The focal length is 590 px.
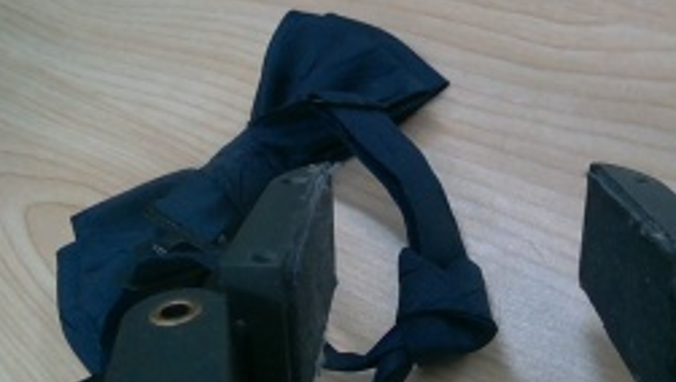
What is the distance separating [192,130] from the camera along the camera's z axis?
0.196 m

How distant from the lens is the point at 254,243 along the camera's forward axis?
0.077 meters

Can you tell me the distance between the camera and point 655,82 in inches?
5.40

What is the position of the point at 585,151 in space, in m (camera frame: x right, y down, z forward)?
(0.060, -0.009, 0.135)

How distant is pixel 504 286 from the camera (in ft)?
0.409

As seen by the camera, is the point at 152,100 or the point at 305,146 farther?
the point at 152,100

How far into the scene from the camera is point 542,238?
0.127 m

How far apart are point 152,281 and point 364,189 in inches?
2.51

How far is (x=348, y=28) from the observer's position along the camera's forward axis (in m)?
0.169

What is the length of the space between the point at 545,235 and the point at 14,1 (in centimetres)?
28.9

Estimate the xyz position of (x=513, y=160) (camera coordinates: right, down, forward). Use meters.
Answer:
(0.044, -0.008, 0.141)

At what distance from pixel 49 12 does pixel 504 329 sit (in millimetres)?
259

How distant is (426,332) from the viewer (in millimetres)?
110

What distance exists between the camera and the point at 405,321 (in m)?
0.110

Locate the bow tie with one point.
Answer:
(249, 181)

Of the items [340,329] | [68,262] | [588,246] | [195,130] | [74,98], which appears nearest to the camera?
[588,246]

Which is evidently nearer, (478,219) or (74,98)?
(478,219)
